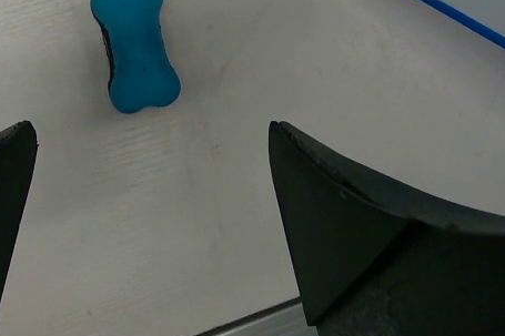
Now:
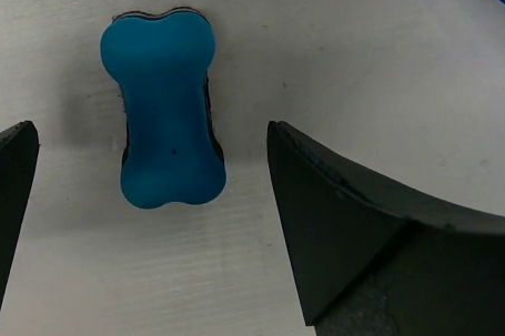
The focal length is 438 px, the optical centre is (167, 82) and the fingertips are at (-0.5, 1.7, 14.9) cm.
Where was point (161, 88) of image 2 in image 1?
[132, 24]
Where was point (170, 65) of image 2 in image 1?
[137, 9]
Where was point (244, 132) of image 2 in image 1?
[188, 61]
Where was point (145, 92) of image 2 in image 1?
[122, 29]
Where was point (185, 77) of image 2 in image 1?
[148, 17]
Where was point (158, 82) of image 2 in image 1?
[130, 20]
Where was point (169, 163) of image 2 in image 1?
[141, 78]
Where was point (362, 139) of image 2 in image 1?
[265, 61]
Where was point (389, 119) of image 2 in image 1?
[279, 45]
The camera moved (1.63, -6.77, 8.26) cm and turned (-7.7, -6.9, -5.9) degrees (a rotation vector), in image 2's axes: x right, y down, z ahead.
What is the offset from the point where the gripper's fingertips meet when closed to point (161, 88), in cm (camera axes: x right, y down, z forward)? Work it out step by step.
In image 1: (132, 24)
Lens distortion: small
With the camera's turn undone = (132, 24) rotated by (7.7, 6.9, 5.9) degrees = (194, -38)
Parallax in y = -38 - 88 = -126 px
Pixels from centre = -38 - 82 = -120 px
Depth = (focal length * move down - pixels from centre * move ahead) / parallax = (438 * (-6.77) - (-120) * 8.26) / (-126) = (-2965.26 - (-991.2)) / (-126) = -1974.06 / (-126) = 15.7 cm
Right of the camera = (x - centre x) * depth / focal length = (161 - 167) * 15.7 / 438 = -0.2 cm
Down from the camera = (y - centre y) * depth / focal length = (88 - 82) * 15.7 / 438 = 0.2 cm
From the fingertips = (right, down, depth) - fingertips = (-0.2, 0.2, 15.7) - (-0.5, 1.7, 14.9) = (0.3, -1.5, 0.8) cm
Between the fingers? no
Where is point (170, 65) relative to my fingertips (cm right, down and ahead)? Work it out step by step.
In image 1: (137, 9)
Lens distortion: small
With the camera's turn undone = (137, 9) rotated by (7.7, 6.9, 5.9) degrees = (201, -53)
Parallax in y = -53 - 65 = -118 px
Pixels from centre = -53 - 82 = -135 px
Depth = (focal length * move down - pixels from centre * move ahead) / parallax = (438 * (-6.77) - (-135) * 8.26) / (-118) = (-2965.26 - (-1115.1)) / (-118) = -1850.16 / (-118) = 15.7 cm
Right of the camera = (x - centre x) * depth / focal length = (170 - 167) * 15.7 / 438 = 0.1 cm
Down from the camera = (y - centre y) * depth / focal length = (65 - 82) * 15.7 / 438 = -0.6 cm
From the fingertips = (right, down, depth) - fingertips = (0.1, -0.6, 15.7) - (-0.5, 1.7, 14.9) = (0.6, -2.3, 0.8) cm
Between the fingers? no
